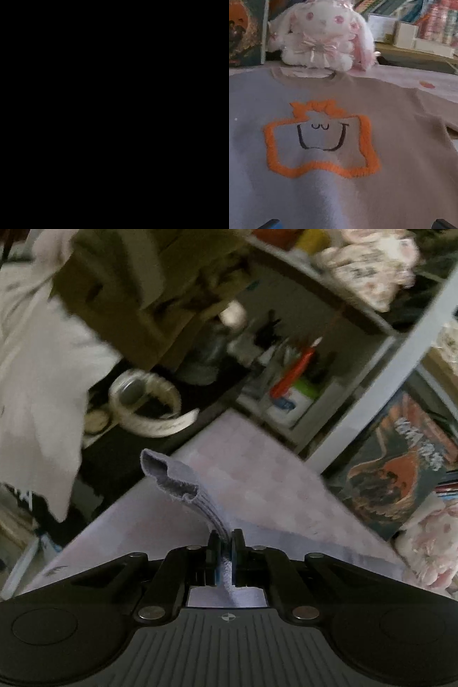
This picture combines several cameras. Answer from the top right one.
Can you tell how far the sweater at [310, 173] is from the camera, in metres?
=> About 0.257 metres.
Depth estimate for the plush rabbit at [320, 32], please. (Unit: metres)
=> The depth is 0.514 metres.
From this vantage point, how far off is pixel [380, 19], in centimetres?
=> Its depth is about 65.2 centimetres.
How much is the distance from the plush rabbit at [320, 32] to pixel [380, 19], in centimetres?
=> It's about 21.8 centimetres.
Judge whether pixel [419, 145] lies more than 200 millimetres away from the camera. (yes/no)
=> Yes.
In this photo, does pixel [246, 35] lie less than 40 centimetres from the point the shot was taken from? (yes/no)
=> No.
